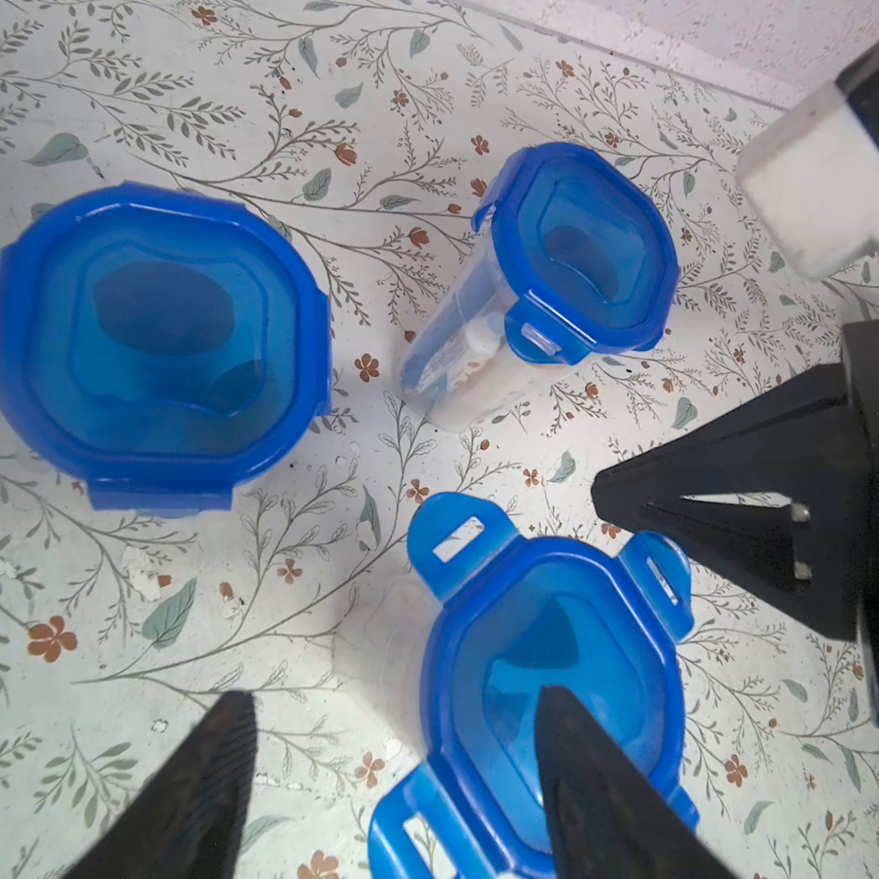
Question: Give me the width of the blue lid at pixel [147, 288], please. Tell me briefly.
Answer: Somewhere near 85 millimeters.

Question: please estimate depth for the blue lid at pixel [147, 288]
Tell me briefly.
Answer: It's 143 millimeters away.

